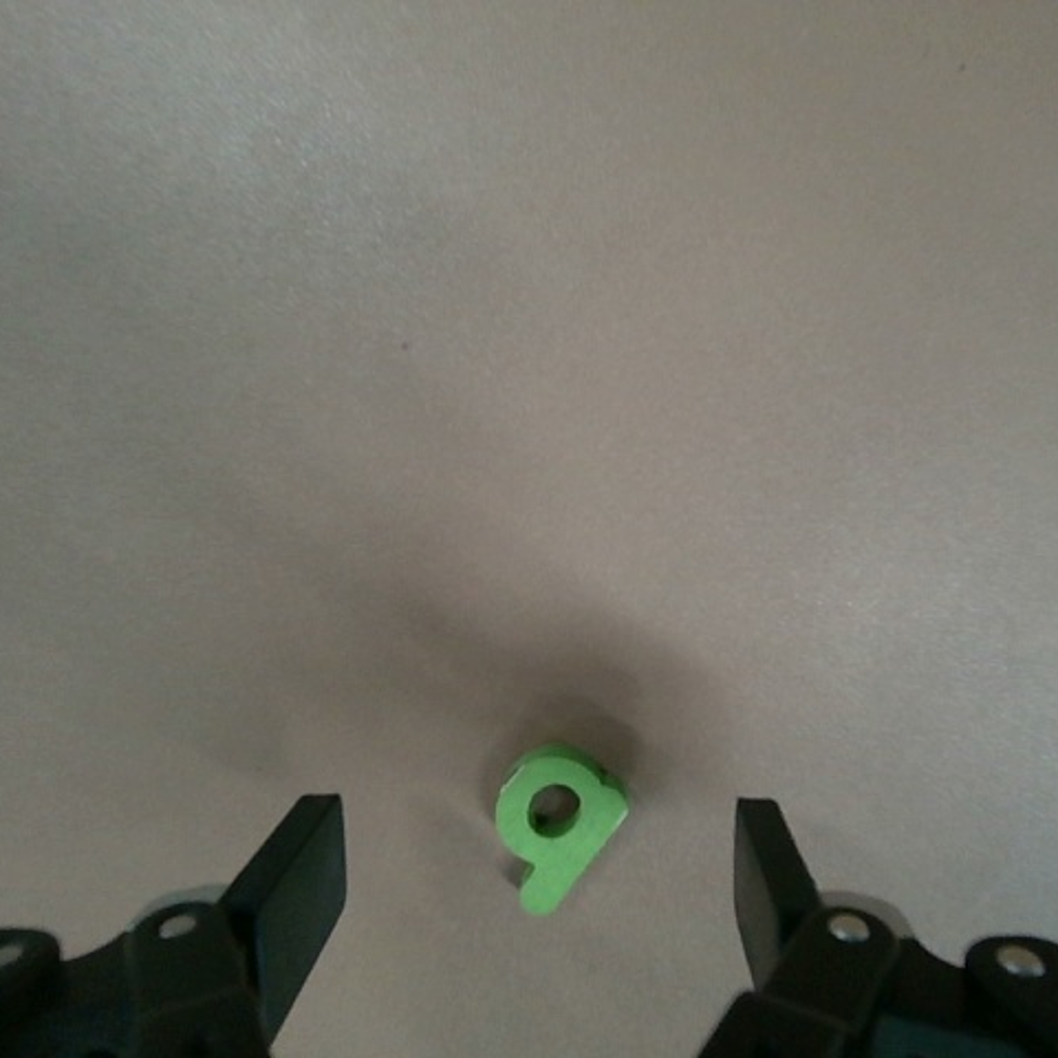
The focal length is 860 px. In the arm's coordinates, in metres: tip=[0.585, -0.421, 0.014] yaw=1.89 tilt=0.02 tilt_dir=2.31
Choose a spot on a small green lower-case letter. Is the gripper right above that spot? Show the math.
Small green lower-case letter: pixel (556, 847)
Spot straight below the gripper: (539, 838)
Gap right in the picture ≈ 0.003 m
Gap up in the picture ≈ -0.002 m
Picture right, in the arm's axes = (cos(yaw), sin(yaw)) = (cos(1.89), sin(1.89)) = (-0.314, 0.949)
Picture up, in the arm's axes = (-sin(yaw), cos(yaw)) = (-0.949, -0.314)
Move = gap right × picture right + gap up × picture up = 0.003 × (-0.314, 0.949) + (-0.002) × (-0.949, -0.314) = (0.001, 0.003) m
New position = tip + move = (0.585, -0.421) + (0.001, 0.003) = (0.586, -0.418) m
Length of the move = √(0.001² + 0.003²) = 0.003 m
Lined up (within 0.02 m)? 0.003 < 0.02, so yes
